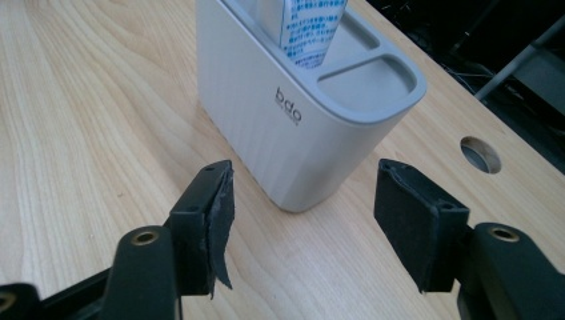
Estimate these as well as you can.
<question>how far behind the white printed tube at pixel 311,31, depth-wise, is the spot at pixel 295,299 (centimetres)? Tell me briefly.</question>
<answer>4.3 cm behind.</answer>
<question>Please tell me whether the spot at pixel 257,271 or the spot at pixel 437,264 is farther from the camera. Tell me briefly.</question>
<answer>The spot at pixel 257,271 is more distant.</answer>
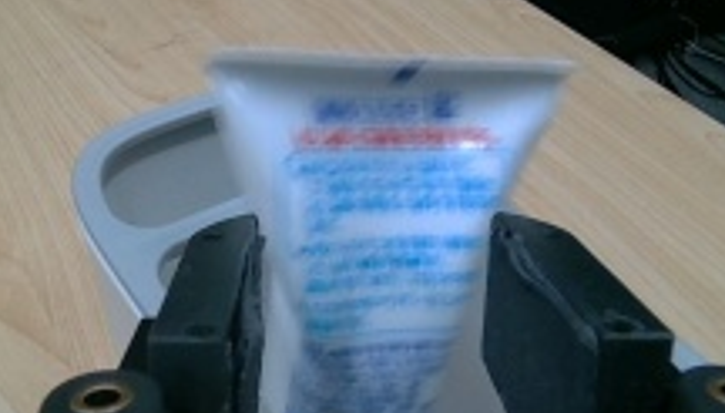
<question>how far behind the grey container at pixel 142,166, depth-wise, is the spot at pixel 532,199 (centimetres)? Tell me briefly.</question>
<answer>16.8 cm behind.</answer>
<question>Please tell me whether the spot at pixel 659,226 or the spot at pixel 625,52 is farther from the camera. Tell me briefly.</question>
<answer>The spot at pixel 625,52 is more distant.</answer>
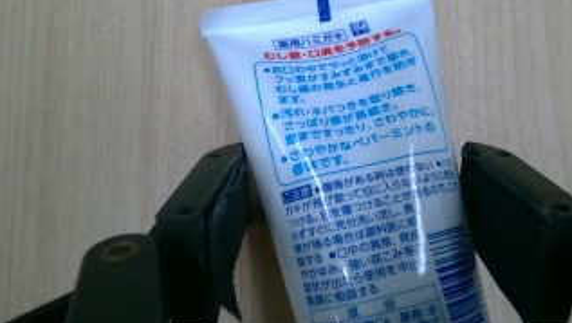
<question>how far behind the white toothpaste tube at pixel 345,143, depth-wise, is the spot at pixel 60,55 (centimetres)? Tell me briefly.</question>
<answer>2.4 cm behind.</answer>
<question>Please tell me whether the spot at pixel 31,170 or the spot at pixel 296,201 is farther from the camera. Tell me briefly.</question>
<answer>The spot at pixel 31,170 is more distant.</answer>
